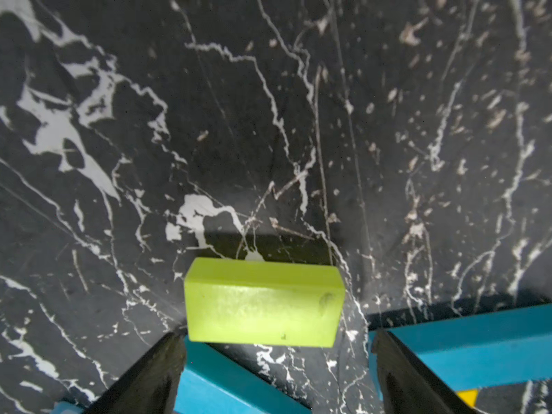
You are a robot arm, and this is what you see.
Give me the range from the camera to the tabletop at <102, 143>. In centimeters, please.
~8.1 centimeters
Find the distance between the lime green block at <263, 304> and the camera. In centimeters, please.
~8.8 centimeters
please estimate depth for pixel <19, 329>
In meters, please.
~0.112 meters
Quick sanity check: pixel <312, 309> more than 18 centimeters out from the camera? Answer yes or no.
no
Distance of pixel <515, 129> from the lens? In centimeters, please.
~7.9 centimeters
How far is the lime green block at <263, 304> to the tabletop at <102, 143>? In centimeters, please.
~7.8 centimeters
